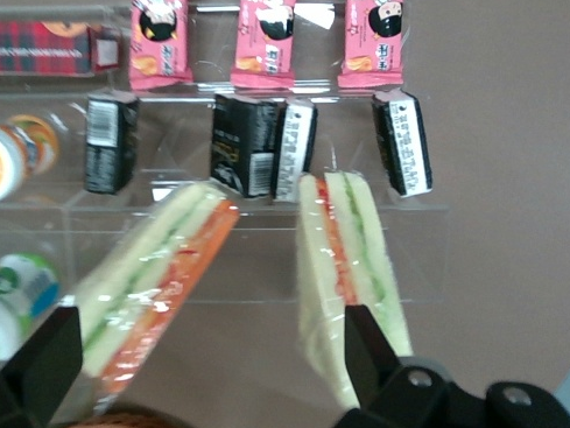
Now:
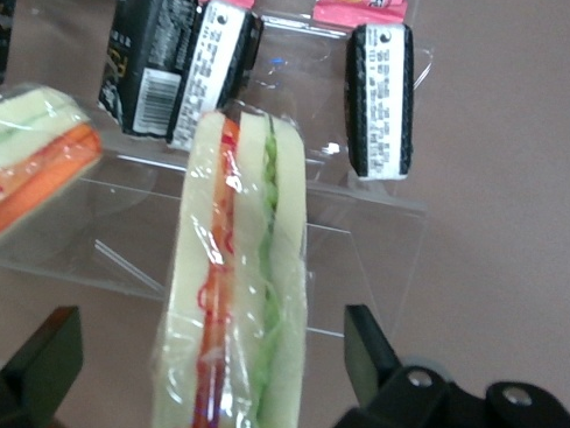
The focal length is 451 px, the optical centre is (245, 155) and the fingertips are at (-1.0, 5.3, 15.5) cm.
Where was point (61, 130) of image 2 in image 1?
[214, 206]
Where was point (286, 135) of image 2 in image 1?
[356, 182]
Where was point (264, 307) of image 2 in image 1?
[374, 287]
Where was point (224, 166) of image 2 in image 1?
[326, 209]
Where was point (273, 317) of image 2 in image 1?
[381, 292]
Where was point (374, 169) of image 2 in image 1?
[410, 189]
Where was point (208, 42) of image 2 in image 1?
[291, 131]
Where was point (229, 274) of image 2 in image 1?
[348, 273]
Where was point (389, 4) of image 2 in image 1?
[391, 68]
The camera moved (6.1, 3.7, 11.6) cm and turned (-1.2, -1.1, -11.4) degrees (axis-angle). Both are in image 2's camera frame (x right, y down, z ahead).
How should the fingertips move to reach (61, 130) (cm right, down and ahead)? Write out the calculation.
Same point in image 1: (214, 206)
Lens distortion: small
Without the rotation = (214, 206) rotated by (1.2, 1.1, 11.4) degrees = (214, 190)
Shift in x = 214 − 61 = 153 px
Pixels from centre = 214 − 245 = -31 px
Depth = (focal length × move right − pixels from centre × move ahead) / shift = (451 × 6.1 − (-31) × 11.6) / 153 = (2751.1 − (-359.6)) / 153 = 3110.7 / 153 = 20.3 cm
Right of the camera = (x − centre x) × depth / focal length = (61 − 245) × 20.3 / 451 = -8.3 cm
Down from the camera = (y − centre y) × depth / focal length = (130 − 155) × 20.3 / 451 = -1.1 cm
From the fingertips = (right, down, depth) − fingertips = (-8.3, -1.1, 20.3) − (-1.0, 5.3, 15.5) = (-7.3, -6.4, 4.8) cm
If I closed now, would that point be between the fingertips? no
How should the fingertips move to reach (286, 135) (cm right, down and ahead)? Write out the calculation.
Same point in image 1: (356, 182)
Lens distortion: small
Without the rotation = (356, 182) rotated by (1.2, 1.1, 11.4) degrees = (358, 195)
Shift in x = 358 − 286 = 72 px
Pixels from centre = 358 − 245 = 113 px
Depth = (focal length × move right − pixels from centre × move ahead) / shift = (451 × 6.1 − 113 × 11.6) / 72 = (2751.1 − 1310.8) / 72 = 1440.3 / 72 = 20.0 cm
Right of the camera = (x − centre x) × depth / focal length = (286 − 245) × 20.0 / 451 = 1.8 cm
Down from the camera = (y − centre y) × depth / focal length = (135 − 155) × 20.0 / 451 = -0.9 cm
From the fingertips = (right, down, depth) − fingertips = (1.8, -0.9, 20.0) − (-1.0, 5.3, 15.5) = (2.8, -6.2, 4.5) cm
If I closed now, would that point be between the fingertips? no
